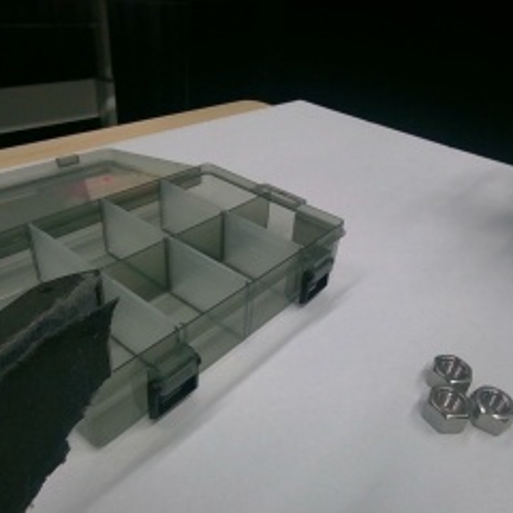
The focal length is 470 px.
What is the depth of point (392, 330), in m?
0.29
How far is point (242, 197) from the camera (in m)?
0.36
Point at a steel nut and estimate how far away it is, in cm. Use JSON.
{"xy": [445, 409], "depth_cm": 23.1}
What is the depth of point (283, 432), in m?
0.22
